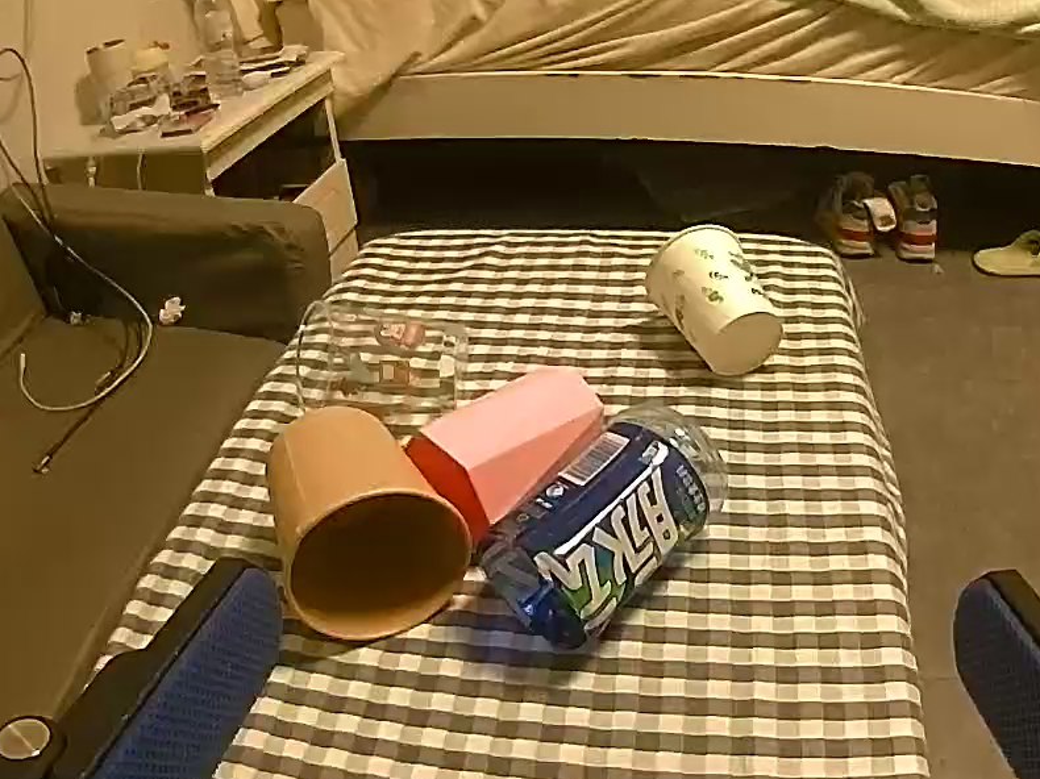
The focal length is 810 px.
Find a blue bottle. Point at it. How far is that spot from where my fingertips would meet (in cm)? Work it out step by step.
Where the fingertips would meet: at (628, 557), depth ≈ 12.9 cm
Blue bottle: at (610, 545), depth ≈ 33.6 cm
Forward = object depth − fingertip depth = 33.6 − 12.9 = 20.7 cm
Right of the fingertips ≈ -0.6 cm
Down from the fingertips ≈ 5.3 cm
Distance = √(forward² + right² + down²) = √(20.7² + (-0.6)² + 5.3²) = 21.4 cm
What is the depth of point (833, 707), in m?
0.321
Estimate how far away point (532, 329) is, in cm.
56.8
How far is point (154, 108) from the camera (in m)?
1.166
